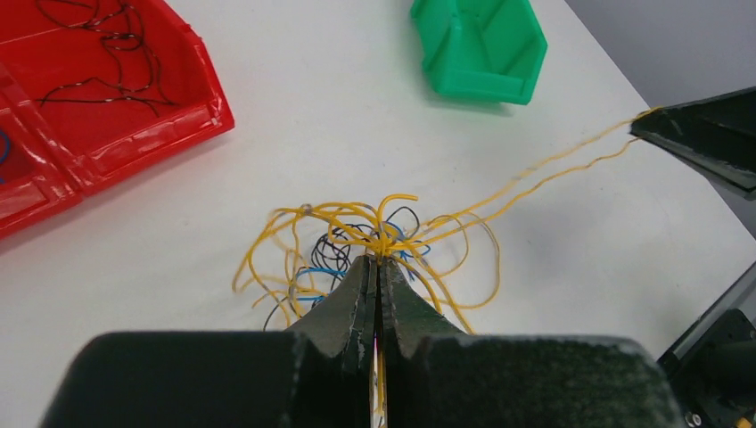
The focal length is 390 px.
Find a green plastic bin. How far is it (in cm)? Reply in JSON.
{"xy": [481, 35], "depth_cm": 52.0}
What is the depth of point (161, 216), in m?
0.297
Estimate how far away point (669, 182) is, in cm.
53.2
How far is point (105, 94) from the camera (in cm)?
31.5
